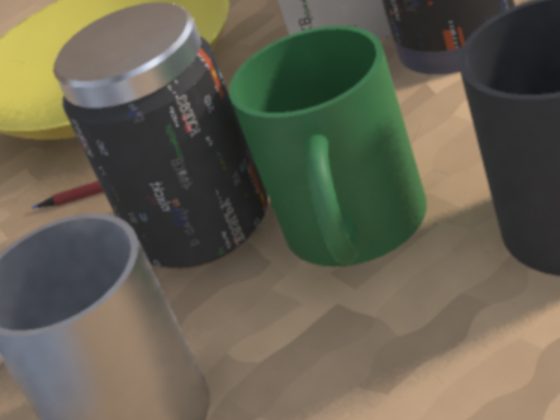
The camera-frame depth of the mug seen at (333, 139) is 505 millimetres.
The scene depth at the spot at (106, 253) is 494 millimetres.
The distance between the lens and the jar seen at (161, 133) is 527 millimetres.
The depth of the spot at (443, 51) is 639 millimetres.
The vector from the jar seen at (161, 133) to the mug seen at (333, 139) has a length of 79 millimetres.
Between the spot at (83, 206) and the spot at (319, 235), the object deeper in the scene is the spot at (83, 206).
